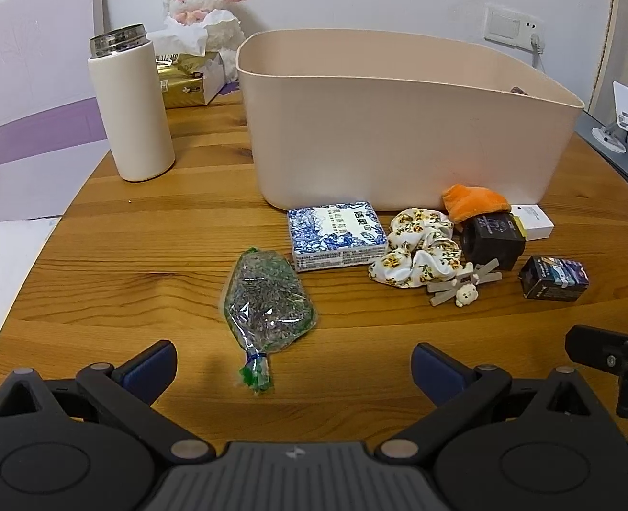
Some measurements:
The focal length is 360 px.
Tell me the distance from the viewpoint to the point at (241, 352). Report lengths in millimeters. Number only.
191
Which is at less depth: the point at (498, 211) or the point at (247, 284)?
point at (247, 284)
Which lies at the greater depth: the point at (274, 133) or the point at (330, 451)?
point at (274, 133)
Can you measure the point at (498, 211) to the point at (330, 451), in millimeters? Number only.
229
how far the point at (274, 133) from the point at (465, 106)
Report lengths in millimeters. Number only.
123
